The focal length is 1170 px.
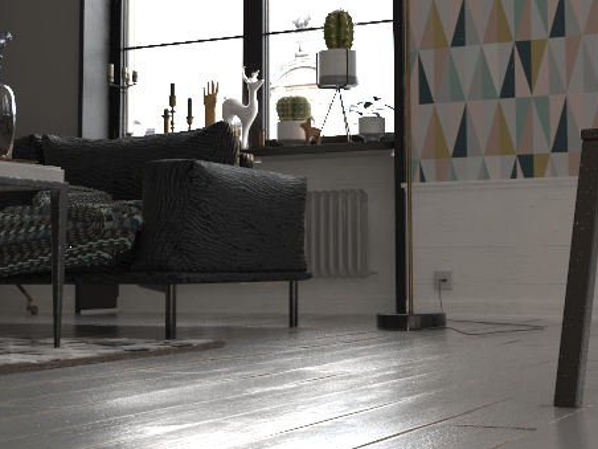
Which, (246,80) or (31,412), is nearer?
(31,412)

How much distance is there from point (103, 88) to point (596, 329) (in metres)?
3.16

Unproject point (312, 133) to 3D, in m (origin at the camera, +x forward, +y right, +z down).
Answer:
(5.53, 0.07, -0.43)

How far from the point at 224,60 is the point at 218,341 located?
130 feet

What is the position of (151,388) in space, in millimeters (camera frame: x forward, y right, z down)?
(2278, -281, 312)

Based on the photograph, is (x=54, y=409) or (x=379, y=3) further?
(x=379, y=3)

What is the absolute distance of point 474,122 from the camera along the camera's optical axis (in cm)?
507

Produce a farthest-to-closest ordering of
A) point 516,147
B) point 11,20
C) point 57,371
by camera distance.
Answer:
point 11,20
point 516,147
point 57,371

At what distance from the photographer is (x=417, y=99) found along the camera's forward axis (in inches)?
205

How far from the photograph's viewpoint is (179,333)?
4196mm

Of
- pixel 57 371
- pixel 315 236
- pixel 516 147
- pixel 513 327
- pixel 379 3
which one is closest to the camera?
pixel 57 371

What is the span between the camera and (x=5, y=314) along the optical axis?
6.01 metres

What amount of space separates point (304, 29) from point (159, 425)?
165 inches

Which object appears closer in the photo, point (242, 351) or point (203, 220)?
point (242, 351)

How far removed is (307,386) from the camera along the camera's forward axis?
2.30m

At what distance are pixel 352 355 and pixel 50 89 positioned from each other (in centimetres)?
361

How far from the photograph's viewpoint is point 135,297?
6242mm

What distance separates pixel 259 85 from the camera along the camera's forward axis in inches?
225

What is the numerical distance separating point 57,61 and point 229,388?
4264 millimetres

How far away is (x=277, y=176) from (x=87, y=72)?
207cm

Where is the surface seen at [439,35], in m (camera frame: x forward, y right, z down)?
(5.16, 0.63, -0.84)

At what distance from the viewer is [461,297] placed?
5079 mm

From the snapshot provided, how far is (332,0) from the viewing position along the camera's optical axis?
40.4 metres
